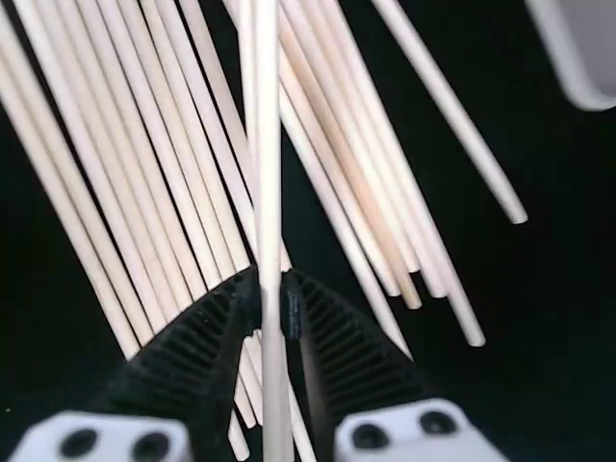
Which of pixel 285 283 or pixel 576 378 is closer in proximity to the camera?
pixel 285 283

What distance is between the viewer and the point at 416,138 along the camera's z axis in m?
0.17

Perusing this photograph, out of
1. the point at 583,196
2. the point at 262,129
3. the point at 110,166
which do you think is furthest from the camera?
the point at 583,196

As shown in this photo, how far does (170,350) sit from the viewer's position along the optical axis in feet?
0.32

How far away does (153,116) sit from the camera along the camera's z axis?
14.9 centimetres

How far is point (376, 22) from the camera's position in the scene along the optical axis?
0.15m

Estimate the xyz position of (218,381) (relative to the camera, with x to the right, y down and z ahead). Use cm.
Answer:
(-1.7, 3.3, 9.1)

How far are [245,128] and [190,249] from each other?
0.160 feet

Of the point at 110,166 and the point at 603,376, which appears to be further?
the point at 603,376

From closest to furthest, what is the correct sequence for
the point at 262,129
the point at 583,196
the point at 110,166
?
the point at 262,129 → the point at 110,166 → the point at 583,196

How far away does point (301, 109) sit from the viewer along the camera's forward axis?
0.507 ft

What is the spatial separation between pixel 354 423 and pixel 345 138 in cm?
10.6

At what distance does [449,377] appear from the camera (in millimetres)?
186

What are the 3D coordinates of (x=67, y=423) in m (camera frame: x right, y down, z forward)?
(-0.040, 0.034, 0.074)

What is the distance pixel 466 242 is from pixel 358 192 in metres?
0.05

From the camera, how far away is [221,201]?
15.8 centimetres

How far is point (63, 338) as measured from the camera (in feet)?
0.53

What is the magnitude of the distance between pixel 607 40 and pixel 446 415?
139 mm

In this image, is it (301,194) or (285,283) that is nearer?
(285,283)

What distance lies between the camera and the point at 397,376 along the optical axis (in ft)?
0.30

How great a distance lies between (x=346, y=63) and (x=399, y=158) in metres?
0.04

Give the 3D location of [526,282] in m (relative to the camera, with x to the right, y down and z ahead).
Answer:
(0.093, 0.024, 0.183)

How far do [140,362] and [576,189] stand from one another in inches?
6.86
